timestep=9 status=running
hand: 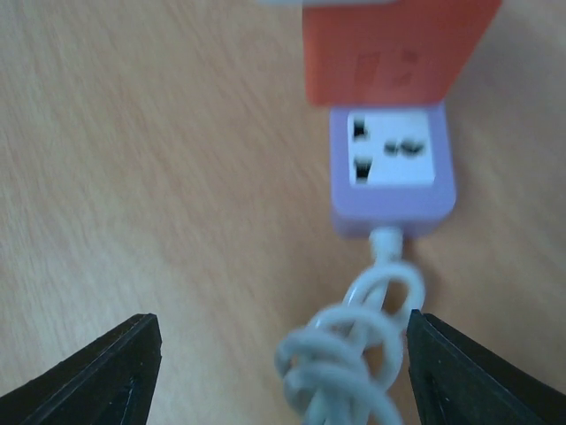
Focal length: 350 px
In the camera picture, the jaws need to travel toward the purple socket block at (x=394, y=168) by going up.
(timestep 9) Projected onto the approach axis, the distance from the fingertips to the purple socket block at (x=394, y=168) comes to 6.4 cm.
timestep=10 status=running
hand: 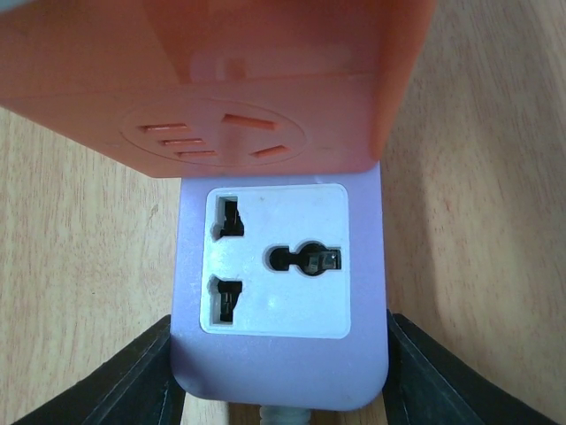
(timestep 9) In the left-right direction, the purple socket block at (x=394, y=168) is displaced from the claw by 4.5 cm to the right.
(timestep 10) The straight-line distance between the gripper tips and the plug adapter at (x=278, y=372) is 2.1 cm.
